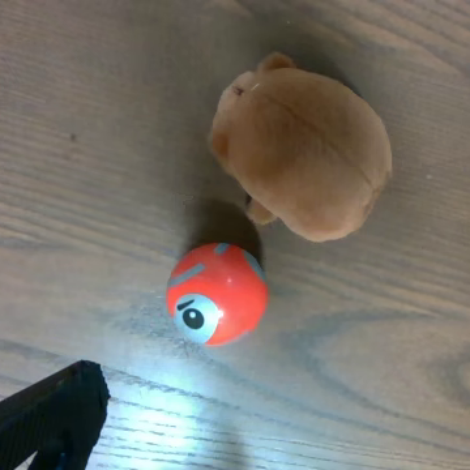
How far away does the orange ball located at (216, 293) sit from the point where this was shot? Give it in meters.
0.223
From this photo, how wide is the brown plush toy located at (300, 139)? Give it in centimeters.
10.1
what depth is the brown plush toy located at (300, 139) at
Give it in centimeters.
21.6
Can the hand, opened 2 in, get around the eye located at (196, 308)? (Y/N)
Y.
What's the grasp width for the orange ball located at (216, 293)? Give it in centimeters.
5.4
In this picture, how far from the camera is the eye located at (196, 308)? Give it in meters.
0.223
